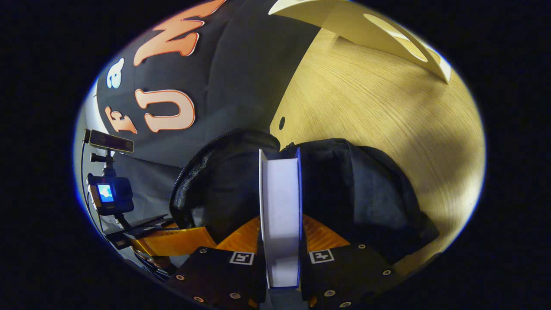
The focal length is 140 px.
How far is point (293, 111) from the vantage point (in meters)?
0.46

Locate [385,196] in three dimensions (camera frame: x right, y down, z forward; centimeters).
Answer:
(13.8, 5.7, 12.6)

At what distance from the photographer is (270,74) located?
46.1 cm

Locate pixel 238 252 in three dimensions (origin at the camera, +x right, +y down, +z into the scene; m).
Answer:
(-0.024, 0.070, 0.065)

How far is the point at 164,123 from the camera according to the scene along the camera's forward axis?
0.52 m

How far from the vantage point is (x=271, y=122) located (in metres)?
0.71

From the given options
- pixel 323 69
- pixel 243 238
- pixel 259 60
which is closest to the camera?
pixel 243 238

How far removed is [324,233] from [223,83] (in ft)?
1.89

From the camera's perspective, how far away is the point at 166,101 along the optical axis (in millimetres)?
416

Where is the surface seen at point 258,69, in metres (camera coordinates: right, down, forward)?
(-0.065, -0.366, 0.426)

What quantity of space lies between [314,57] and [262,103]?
1.083 feet

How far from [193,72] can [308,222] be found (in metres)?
0.58

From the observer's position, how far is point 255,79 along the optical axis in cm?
46.4

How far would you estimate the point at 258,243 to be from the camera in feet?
0.28

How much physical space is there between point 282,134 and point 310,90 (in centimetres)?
23.5

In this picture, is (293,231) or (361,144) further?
(361,144)

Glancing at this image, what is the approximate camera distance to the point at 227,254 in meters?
0.06

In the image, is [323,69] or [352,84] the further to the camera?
[323,69]

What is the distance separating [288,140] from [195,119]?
456 millimetres

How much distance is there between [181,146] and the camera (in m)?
0.70

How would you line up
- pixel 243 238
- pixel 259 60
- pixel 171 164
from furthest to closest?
1. pixel 171 164
2. pixel 259 60
3. pixel 243 238

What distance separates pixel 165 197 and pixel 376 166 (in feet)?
3.15
